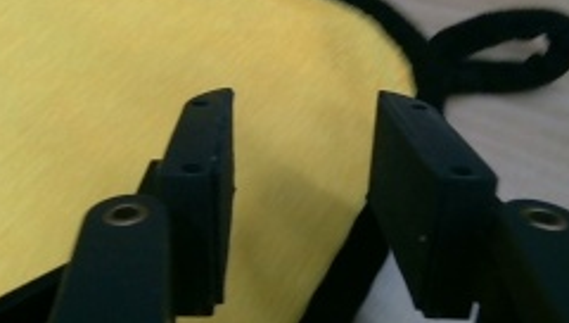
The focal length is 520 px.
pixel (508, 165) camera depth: 0.140 metres
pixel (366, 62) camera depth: 0.129 metres
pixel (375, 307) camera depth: 0.118 metres
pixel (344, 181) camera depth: 0.112 metres
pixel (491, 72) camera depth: 0.152 metres
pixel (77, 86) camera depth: 0.121 metres
